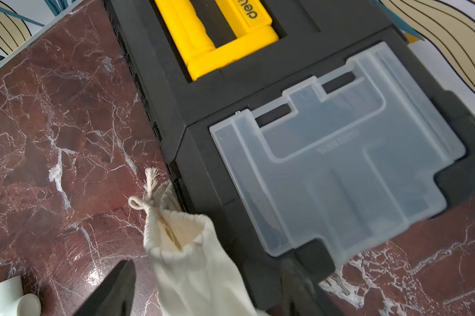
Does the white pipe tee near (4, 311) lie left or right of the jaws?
To line up with the white pipe tee near (4, 311), the gripper must shift left.
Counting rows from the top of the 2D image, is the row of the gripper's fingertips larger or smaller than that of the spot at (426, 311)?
The row number is smaller for the gripper's fingertips.
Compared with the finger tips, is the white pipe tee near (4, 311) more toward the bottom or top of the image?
The white pipe tee near (4, 311) is closer to the bottom edge than the finger tips.
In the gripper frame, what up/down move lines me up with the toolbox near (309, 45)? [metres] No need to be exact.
The gripper's vertical error to the toolbox near (309, 45), expressed in its own frame, is 0.07m up.
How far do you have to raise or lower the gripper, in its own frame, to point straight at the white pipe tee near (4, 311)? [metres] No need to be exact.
The TCP, moving up or down in the gripper's own frame to center on the white pipe tee near (4, 311), needs to go 0.20m down.
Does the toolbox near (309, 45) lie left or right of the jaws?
To line up with the toolbox near (309, 45), the gripper must shift right.
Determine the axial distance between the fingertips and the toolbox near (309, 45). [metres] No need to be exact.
To be level with the toolbox near (309, 45), the gripper must still advance 0.11m.
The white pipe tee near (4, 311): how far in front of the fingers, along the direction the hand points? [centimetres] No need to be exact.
The forward distance from the fingertips along the gripper's axis to the white pipe tee near (4, 311) is 9cm.
